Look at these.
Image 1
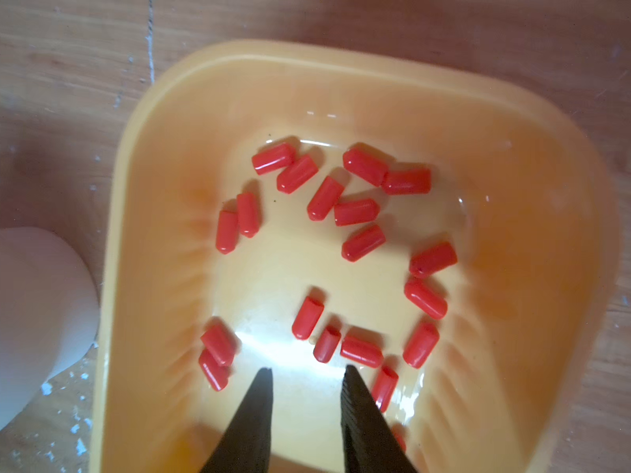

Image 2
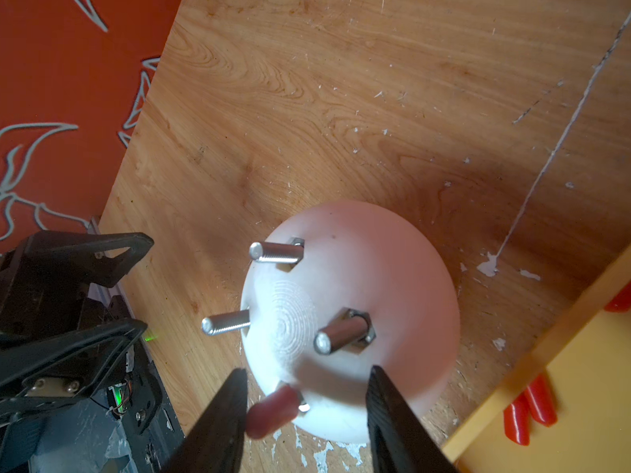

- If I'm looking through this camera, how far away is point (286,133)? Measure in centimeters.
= 27.7
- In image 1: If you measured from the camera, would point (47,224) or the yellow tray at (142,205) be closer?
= yellow tray at (142,205)
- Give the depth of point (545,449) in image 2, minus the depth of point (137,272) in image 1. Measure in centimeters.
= 4.0
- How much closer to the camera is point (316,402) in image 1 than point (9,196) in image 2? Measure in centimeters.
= 27.7
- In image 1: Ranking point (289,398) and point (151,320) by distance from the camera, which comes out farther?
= point (289,398)
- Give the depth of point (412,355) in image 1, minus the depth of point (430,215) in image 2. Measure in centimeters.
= -4.4
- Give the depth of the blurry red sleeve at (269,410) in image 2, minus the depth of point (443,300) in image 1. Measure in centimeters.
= -5.4
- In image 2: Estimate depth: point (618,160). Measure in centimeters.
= 14.7
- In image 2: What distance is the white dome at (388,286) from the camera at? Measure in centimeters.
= 10.7
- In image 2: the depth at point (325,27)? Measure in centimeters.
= 26.2
